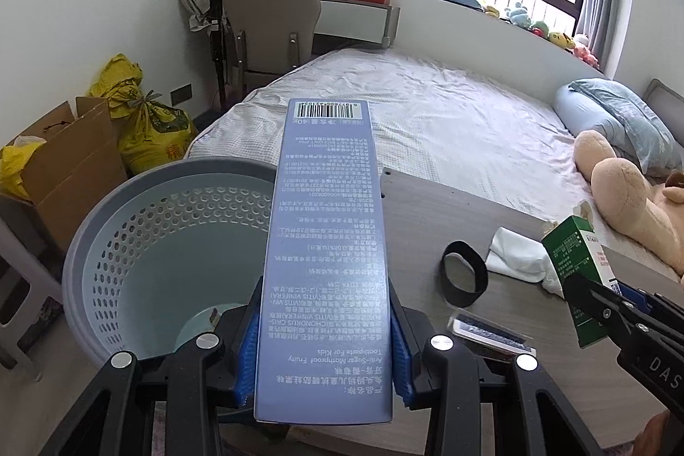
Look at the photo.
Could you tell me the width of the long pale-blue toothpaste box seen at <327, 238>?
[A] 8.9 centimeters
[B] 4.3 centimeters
B
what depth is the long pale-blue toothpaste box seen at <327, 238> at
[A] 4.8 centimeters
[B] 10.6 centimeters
B
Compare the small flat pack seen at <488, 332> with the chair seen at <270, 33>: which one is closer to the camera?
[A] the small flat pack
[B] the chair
A
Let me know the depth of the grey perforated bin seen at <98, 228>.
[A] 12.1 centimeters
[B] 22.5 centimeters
B
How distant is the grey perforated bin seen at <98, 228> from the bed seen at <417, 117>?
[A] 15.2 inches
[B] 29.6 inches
B
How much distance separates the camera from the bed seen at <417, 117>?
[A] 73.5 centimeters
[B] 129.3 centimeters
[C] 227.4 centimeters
A
